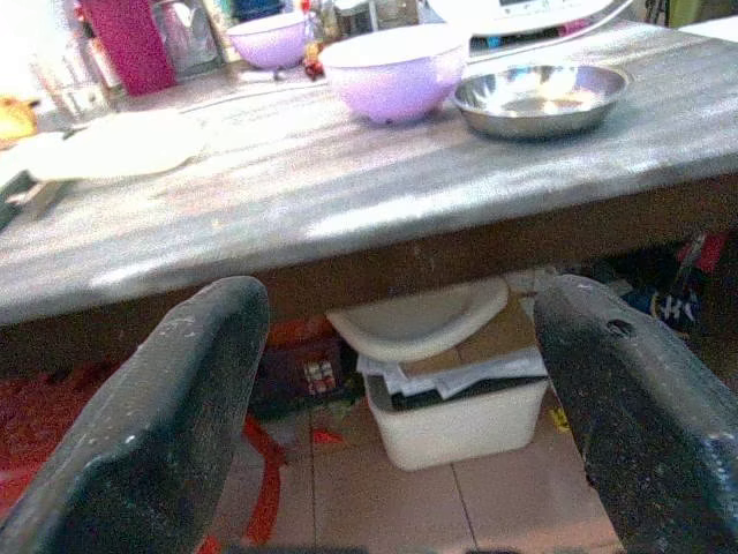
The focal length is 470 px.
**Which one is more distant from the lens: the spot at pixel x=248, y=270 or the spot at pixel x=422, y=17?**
spot at pixel x=422, y=17

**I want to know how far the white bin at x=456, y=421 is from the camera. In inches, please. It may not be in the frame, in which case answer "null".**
33.6

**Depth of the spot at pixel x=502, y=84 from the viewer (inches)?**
16.5

